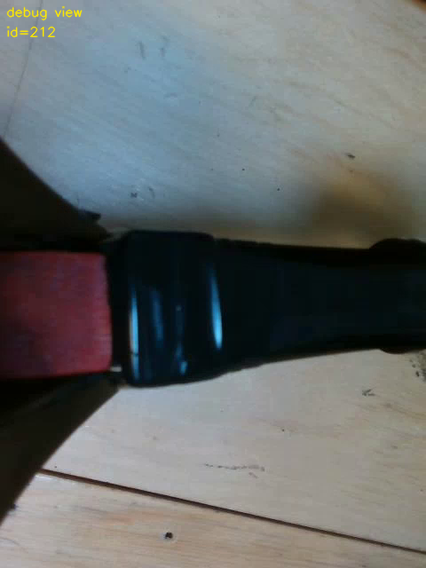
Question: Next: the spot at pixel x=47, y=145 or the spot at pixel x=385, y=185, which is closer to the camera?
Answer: the spot at pixel x=47, y=145

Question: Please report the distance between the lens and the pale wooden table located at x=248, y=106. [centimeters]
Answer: about 23.7 centimeters

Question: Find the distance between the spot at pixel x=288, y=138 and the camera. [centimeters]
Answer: about 24.4 centimeters

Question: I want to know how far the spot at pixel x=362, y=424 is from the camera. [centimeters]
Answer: about 27.2 centimeters

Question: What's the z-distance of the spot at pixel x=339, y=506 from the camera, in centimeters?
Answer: about 27.2 centimeters

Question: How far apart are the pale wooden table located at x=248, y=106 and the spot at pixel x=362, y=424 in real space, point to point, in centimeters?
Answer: about 16.4 centimeters

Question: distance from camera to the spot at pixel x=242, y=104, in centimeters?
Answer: about 23.6 centimeters

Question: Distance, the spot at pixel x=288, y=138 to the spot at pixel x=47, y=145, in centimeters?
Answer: about 10.6 centimeters

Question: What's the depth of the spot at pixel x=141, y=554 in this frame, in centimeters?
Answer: about 24.0 centimeters

